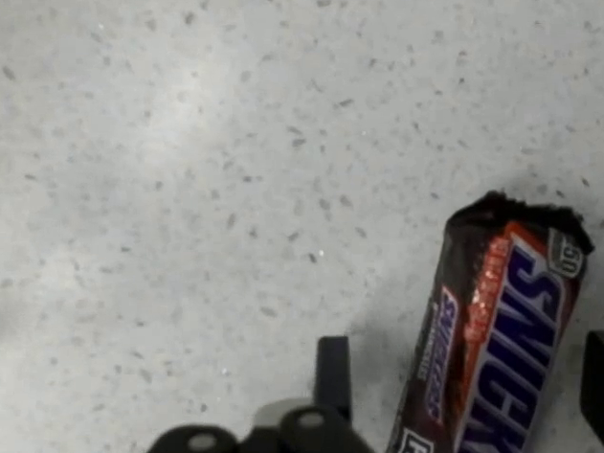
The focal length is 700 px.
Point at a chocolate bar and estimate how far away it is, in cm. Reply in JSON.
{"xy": [503, 343], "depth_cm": 15.5}
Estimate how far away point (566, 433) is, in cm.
18.9
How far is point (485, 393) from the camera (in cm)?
15.4
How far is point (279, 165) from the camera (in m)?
0.179
